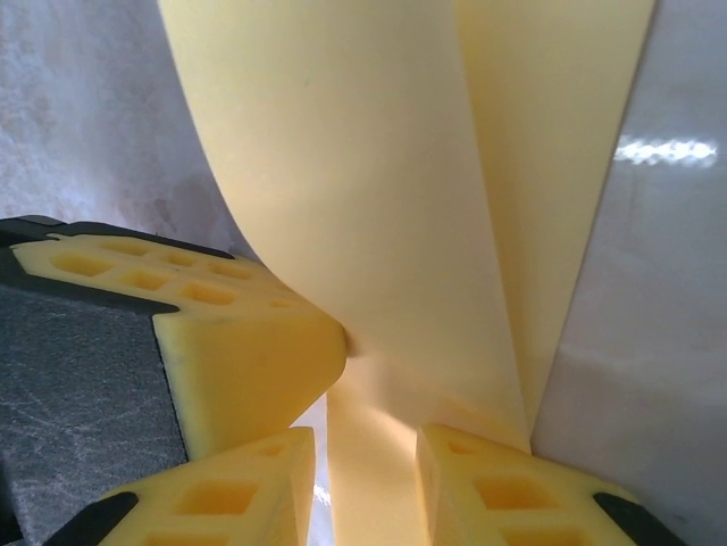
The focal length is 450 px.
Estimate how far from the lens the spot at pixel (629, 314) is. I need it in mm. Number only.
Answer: 61
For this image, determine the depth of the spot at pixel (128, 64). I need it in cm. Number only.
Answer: 14.0
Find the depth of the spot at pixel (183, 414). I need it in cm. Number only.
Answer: 7.1
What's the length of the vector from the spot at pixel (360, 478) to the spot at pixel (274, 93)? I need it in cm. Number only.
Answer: 9.2
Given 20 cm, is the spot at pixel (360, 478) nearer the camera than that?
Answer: Yes
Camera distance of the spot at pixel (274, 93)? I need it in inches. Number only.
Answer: 3.7
